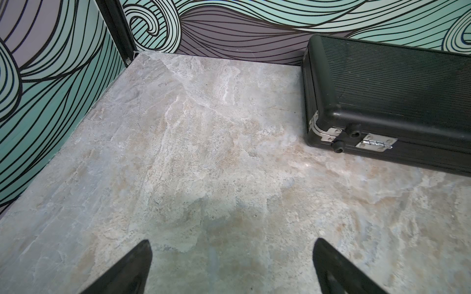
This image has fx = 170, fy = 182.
(1) How far apart are the jaw tips and the black ribbed case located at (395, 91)? Round it.
Solution: 26 cm
